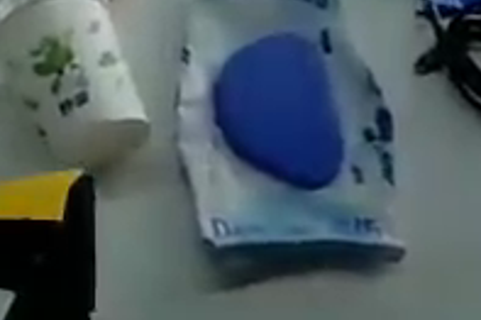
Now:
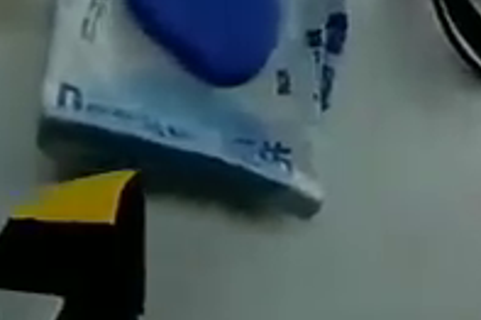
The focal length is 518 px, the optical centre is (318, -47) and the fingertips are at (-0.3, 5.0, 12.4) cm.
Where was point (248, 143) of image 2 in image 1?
[346, 223]
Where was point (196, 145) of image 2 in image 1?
[313, 235]
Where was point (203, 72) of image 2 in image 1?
[300, 182]
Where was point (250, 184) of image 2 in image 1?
[354, 251]
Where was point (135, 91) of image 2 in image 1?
[260, 210]
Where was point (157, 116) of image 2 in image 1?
[281, 222]
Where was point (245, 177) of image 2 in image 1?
[350, 247]
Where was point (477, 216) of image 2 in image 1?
out of view
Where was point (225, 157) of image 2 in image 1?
[334, 237]
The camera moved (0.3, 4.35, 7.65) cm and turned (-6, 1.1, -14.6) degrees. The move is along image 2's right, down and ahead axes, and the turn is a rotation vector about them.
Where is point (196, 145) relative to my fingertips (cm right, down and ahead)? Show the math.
In image 1: (313, 235)
Lens distortion: significant, but it mostly cancels in the depth
Corrected for the turn = (313, 235) rotated by (6, -1.1, 14.6) degrees = (243, 158)
Shift in x = 243 - 196 = 47 px
Pixels from centre = 243 - 318 = -75 px
Depth = (focal length * move right - pixels from centre * move ahead) / shift = (518 * 0.3 - (-75) * 7.65) / 47 = (155.4 - (-573.75)) / 47 = 729.15 / 47 = 15.5 cm
Right of the camera: about -3.9 cm
Down from the camera: about 6.2 cm
From the fingertips = (right, down, depth) - fingertips = (-3.9, 6.2, 15.5) - (-0.3, 5.0, 12.4) = (-3.6, 1.2, 3.1) cm
Between the fingers? no
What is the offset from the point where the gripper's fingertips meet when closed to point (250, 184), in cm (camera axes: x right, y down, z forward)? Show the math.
In image 1: (354, 251)
Lens distortion: significant, but it mostly cancels in the depth
Corrected for the turn = (354, 251) rotated by (6, -1.1, 14.6) degrees = (277, 181)
Shift in x = 277 - 250 = 27 px
Pixels from centre = 277 - 318 = -41 px
Depth = (focal length * move right - pixels from centre * move ahead) / shift = (518 * 0.3 - (-41) * 7.65) / 27 = (155.4 - (-313.65)) / 27 = 469.05 / 27 = 17.4 cm
Right of the camera: about -2.5 cm
Down from the camera: about 8.4 cm
From the fingertips = (right, down, depth) - fingertips = (-2.5, 8.4, 17.4) - (-0.3, 5.0, 12.4) = (-2.2, 3.4, 5.0) cm
Between the fingers? no
